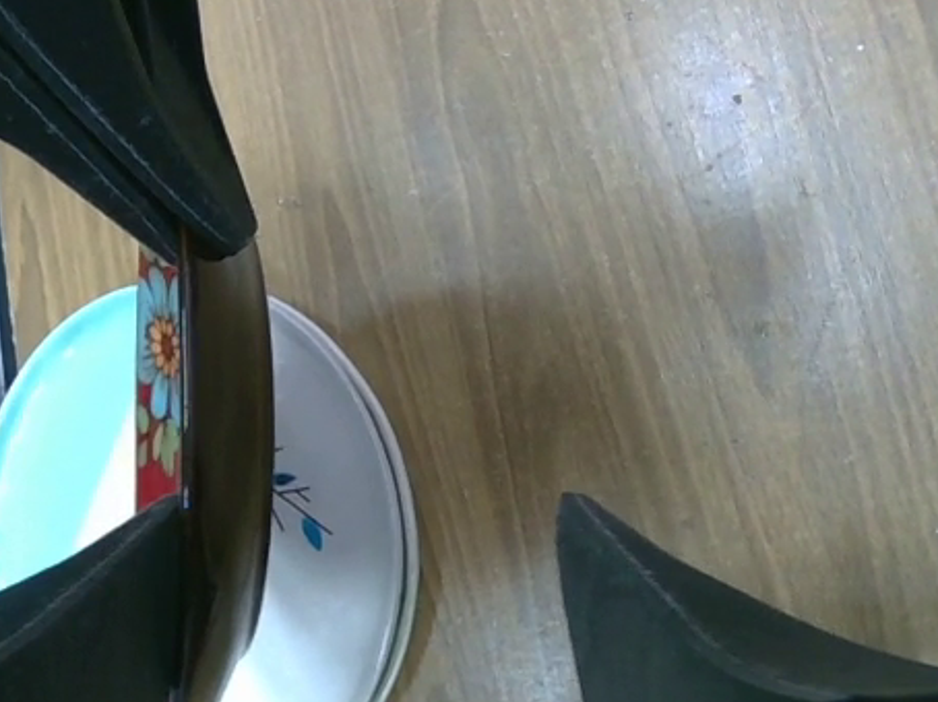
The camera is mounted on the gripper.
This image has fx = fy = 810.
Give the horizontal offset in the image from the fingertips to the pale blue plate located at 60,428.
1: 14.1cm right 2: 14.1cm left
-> 2: 14.1cm left
